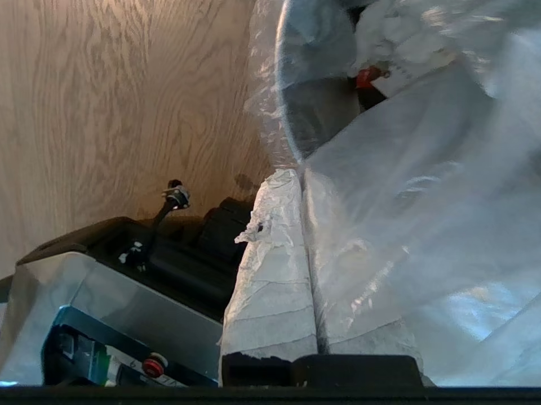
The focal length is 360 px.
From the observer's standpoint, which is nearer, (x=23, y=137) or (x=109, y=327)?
(x=109, y=327)

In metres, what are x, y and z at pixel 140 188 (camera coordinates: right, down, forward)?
(-0.233, -0.026, 0.645)

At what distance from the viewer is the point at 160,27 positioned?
19.95 inches

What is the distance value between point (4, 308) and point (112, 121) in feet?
1.080

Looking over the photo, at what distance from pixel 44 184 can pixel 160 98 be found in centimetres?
34.8

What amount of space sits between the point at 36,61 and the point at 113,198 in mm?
260

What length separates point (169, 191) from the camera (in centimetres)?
46.4

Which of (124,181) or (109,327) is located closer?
(109,327)

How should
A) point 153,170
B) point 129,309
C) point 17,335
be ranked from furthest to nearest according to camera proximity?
point 153,170
point 17,335
point 129,309

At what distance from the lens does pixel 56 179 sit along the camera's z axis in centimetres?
70.0

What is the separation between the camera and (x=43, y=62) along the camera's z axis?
23.28 inches

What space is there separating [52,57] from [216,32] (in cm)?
29.5

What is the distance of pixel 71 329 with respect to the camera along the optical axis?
1.644 feet

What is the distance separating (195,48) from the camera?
505 mm

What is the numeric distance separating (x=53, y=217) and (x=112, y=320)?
0.450 m

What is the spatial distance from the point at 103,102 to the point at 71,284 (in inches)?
12.69

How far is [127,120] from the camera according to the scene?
1.937 feet

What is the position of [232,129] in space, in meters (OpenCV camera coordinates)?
(-0.058, -0.109, 0.543)

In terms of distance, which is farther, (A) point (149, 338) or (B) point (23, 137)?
(B) point (23, 137)

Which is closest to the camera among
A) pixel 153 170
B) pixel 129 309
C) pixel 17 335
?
pixel 129 309

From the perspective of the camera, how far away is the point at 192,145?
57.4 centimetres

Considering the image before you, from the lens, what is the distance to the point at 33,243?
808mm

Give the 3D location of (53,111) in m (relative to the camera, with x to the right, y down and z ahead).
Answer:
(-0.383, -0.160, 0.630)
